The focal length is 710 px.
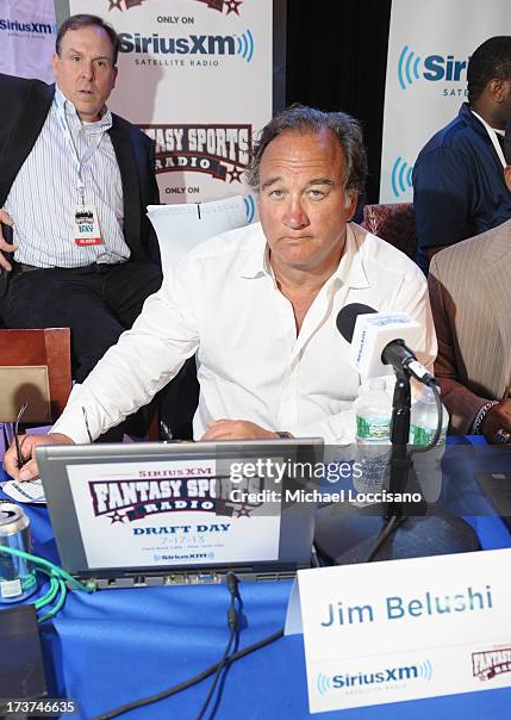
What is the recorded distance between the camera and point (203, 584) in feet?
3.44

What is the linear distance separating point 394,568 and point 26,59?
11.6ft

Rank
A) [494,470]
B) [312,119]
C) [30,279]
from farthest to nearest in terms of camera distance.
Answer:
[30,279] → [312,119] → [494,470]

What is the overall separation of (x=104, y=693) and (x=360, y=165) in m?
1.24

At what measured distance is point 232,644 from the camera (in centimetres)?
95

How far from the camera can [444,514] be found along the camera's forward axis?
46.3 inches

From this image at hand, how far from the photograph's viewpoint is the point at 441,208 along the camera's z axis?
3399 mm

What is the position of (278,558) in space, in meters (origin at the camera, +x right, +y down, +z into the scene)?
(0.03, 0.29, 1.02)

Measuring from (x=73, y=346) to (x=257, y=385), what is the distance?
51.7 inches

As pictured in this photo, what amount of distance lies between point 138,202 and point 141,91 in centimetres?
84

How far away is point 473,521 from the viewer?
118cm

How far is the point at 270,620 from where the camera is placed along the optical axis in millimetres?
985

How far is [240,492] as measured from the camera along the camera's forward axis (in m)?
0.94

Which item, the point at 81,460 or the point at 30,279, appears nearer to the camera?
the point at 81,460

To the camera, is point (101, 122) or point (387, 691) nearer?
point (387, 691)

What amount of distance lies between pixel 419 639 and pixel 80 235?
105 inches

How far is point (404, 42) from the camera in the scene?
4016mm

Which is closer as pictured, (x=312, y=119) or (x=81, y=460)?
(x=81, y=460)

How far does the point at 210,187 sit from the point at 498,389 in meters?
2.53

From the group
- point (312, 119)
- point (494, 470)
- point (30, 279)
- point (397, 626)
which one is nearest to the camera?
point (397, 626)

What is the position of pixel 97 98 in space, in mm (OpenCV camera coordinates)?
(-713, -1177, 3172)

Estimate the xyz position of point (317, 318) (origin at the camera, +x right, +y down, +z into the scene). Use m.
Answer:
(0.15, -0.10, 1.67)

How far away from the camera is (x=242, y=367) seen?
175cm
